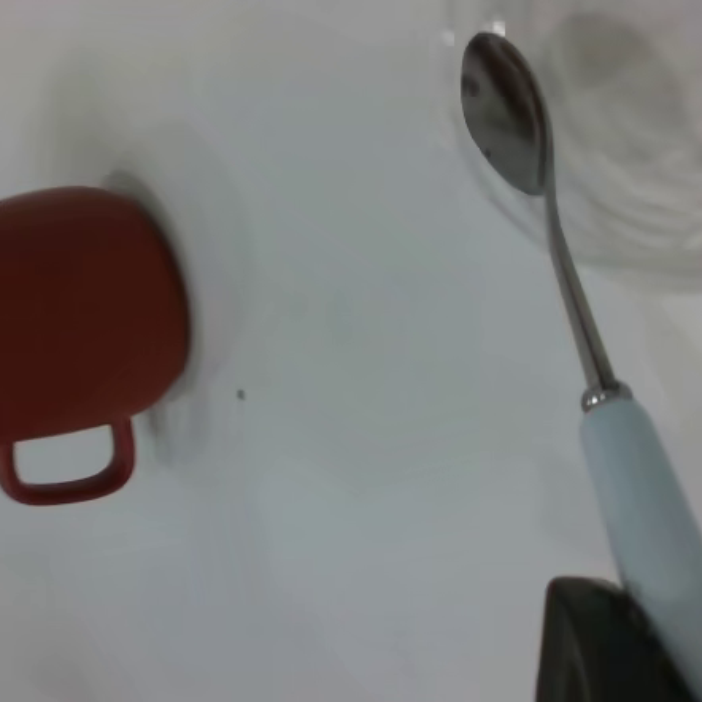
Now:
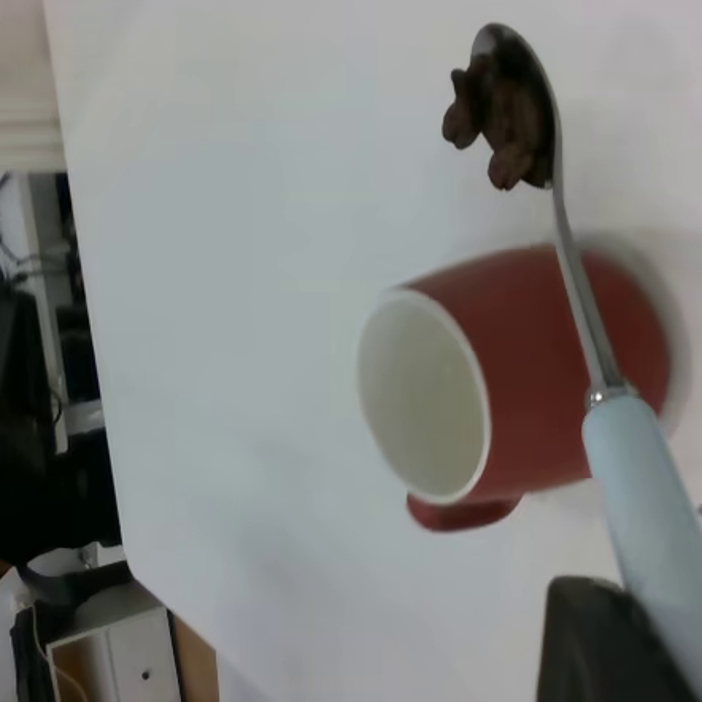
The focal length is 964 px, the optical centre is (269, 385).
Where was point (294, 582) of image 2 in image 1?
[84, 687]
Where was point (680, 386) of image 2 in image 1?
[189, 282]
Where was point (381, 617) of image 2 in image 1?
[136, 678]
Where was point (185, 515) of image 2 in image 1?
[12, 671]
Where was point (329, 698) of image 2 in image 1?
out of view
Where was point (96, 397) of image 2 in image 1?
hidden
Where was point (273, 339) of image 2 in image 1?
hidden
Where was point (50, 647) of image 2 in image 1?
out of view
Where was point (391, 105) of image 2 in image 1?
out of view
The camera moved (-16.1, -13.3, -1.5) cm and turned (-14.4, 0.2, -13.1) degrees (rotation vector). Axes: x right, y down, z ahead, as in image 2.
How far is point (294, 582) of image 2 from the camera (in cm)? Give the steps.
Same point in image 1: (84, 687)
Lens distortion: small
Without the rotation = (84, 687) rotated by (14.4, -0.2, 13.1) degrees = (54, 390)
Disparity in x = 54 - 294 = -240 px
Pixels from centre = 54 - 269 = -215 px
Depth = (focal length × move right - pixels from centre × move ahead) / disparity = (964 × (-16.1) - (-215) × (-1.5)) / (-240) = (-15520.4 - 322.5) / (-240) = -15842.9 / (-240) = 66.0 cm
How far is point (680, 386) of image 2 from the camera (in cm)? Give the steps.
Same point in image 1: (189, 282)
Lens distortion: small
Without the rotation = (189, 282) rotated by (14.4, -0.2, 13.1) degrees = (236, 9)
Disparity in x = 236 - 680 = -444 px
Pixels from centre = 236 - 269 = -33 px
Depth = (focal length × move right - pixels from centre × move ahead) / disparity = (964 × (-16.1) - (-33) × (-1.5)) / (-444) = (-15520.4 - 49.5) / (-444) = -15569.9 / (-444) = 35.1 cm
